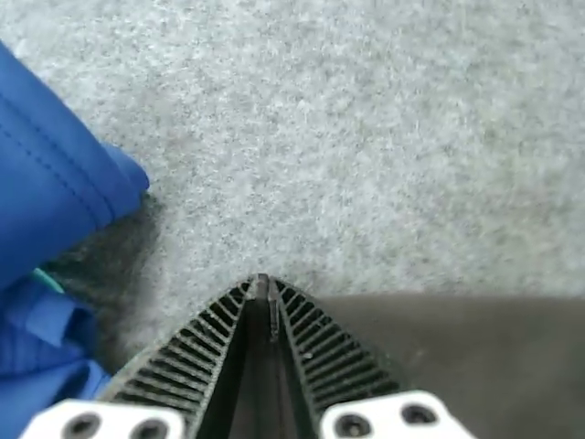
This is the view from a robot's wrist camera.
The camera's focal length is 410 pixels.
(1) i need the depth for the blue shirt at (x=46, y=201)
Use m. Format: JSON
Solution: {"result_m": 0.11}
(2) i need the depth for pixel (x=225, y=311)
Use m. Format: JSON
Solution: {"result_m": 0.11}
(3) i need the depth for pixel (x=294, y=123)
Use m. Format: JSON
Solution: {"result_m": 0.16}
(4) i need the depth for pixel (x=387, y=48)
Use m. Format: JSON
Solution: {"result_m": 0.16}
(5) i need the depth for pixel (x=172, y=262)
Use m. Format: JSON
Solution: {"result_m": 0.14}
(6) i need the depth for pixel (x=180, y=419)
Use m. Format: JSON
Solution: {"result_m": 0.07}
